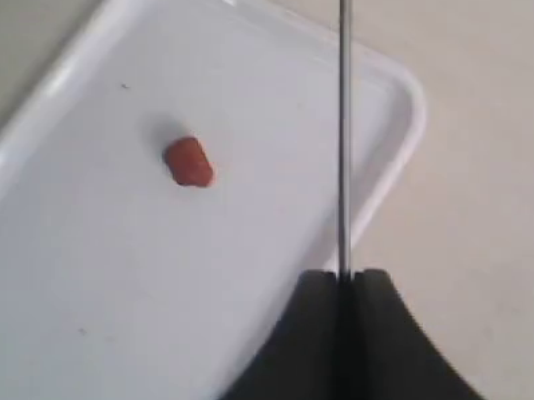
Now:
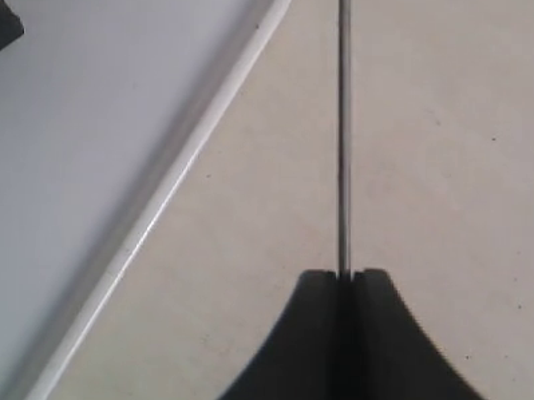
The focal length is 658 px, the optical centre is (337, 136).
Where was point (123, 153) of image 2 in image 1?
[274, 270]
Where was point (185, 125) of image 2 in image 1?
[328, 245]
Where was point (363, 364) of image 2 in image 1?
on the gripper
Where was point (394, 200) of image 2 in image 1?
[525, 320]
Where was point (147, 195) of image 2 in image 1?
hidden
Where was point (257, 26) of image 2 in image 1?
[392, 155]
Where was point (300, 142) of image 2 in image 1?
[433, 262]
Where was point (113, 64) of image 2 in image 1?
[266, 191]
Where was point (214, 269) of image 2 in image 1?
hidden
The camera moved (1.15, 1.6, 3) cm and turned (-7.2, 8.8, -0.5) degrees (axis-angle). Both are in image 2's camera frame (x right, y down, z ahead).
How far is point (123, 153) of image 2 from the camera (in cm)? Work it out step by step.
In image 1: (274, 270)
Lens distortion: small
Without the rotation = (274, 270) rotated by (7.2, -8.8, 0.5) degrees = (171, 187)
Parallax in x = 171 − 123 = 48 px
Pixels from centre = 171 − 337 = -166 px
Depth = (focal length × move right − pixels from centre × move ahead) ÷ parallax = (658 × 1.15 − (-166) × 3) ÷ 48 = (756.7 − (-498)) ÷ 48 = 1254.7 ÷ 48 = 26.1 cm
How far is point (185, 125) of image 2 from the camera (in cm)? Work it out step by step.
In image 1: (328, 245)
Lens distortion: small
Without the rotation = (328, 245) rotated by (7.2, -8.8, 0.5) degrees = (226, 162)
Parallax in x = 226 − 185 = 41 px
Pixels from centre = 226 − 337 = -111 px
Depth = (focal length × move right − pixels from centre × move ahead) ÷ parallax = (658 × 1.15 − (-111) × 3) ÷ 41 = (756.7 − (-333)) ÷ 41 = 1089.7 ÷ 41 = 26.6 cm
